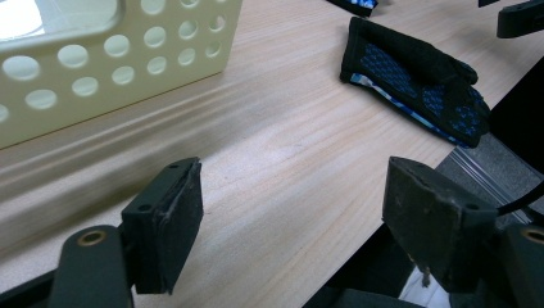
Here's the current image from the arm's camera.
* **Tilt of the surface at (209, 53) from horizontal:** 89 degrees
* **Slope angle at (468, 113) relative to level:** 5 degrees
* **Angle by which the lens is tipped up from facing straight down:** 35 degrees
